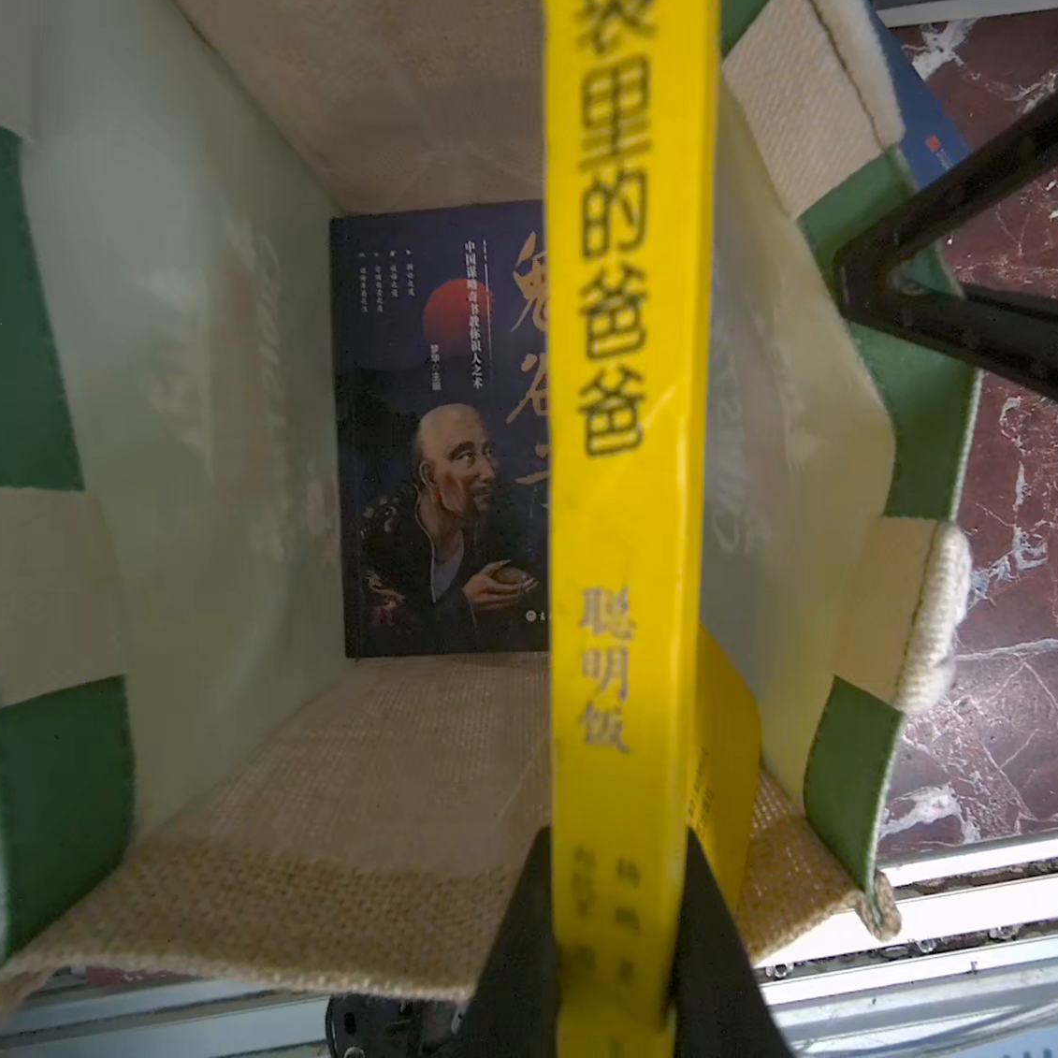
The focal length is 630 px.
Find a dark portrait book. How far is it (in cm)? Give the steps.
Pixel: (438, 307)
Endpoints: (436, 209), (451, 652)
Apparent size = √((451 − 436)² + (652 − 209)²) = 443 px
Physical size ≈ 20.4 cm
Distance from the camera = focal length × physical size ÷ apparent size = 630 × 20.4 ÷ 443 = 29.0 cm
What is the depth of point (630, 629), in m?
0.063
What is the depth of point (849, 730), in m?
0.156
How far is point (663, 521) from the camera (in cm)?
6.0
